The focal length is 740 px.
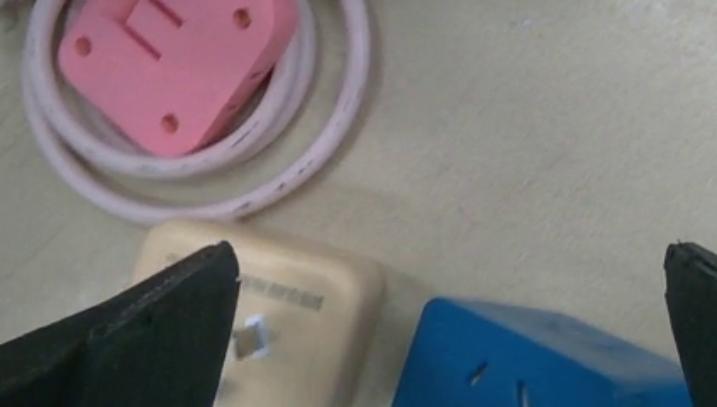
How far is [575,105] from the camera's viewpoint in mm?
227

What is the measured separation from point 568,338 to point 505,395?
0.090ft

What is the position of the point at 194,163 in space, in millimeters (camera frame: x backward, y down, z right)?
(-233, -13, -49)

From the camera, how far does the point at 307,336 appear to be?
180mm

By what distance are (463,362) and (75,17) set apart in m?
0.155

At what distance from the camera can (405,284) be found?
235 millimetres

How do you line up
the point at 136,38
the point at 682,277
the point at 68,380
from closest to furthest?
1. the point at 68,380
2. the point at 682,277
3. the point at 136,38

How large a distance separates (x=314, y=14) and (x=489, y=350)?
12.5 centimetres

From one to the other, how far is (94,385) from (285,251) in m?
0.088

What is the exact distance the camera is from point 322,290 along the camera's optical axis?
0.180 m

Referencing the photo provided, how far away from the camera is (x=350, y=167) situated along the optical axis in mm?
238

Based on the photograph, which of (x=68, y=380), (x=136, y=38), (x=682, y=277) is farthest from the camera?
(x=136, y=38)

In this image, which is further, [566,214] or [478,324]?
[566,214]

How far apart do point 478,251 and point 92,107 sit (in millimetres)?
132

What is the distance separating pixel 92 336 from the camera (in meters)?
0.102

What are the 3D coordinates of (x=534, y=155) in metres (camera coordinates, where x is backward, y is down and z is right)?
(-0.229, -0.015, 0.056)

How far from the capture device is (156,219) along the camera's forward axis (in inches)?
9.61

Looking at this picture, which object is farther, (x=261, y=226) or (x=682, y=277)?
(x=261, y=226)

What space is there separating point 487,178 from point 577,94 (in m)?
0.040

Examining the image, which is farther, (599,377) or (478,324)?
(478,324)

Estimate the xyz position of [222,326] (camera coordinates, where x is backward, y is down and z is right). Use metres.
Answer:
(-0.146, 0.023, -0.025)

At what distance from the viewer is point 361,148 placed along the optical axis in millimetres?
238

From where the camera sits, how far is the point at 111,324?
4.22 inches
